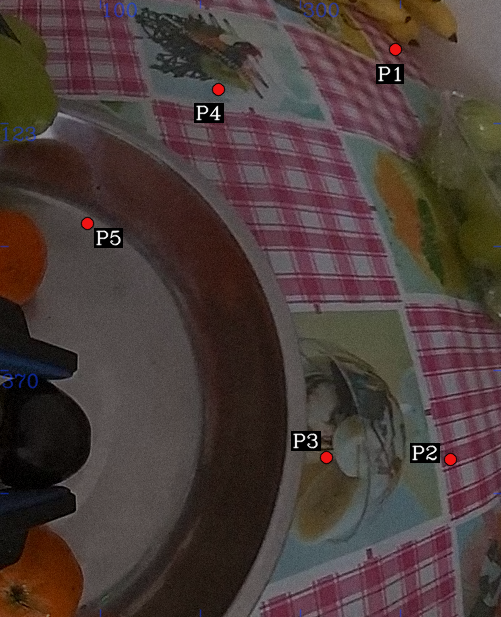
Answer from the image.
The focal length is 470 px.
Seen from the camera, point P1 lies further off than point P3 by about 235 millimeters.
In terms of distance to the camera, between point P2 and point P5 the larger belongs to point P2.
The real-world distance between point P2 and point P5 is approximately 217 millimeters.
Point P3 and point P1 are 436 millimeters apart.
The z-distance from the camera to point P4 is 256 millimeters.
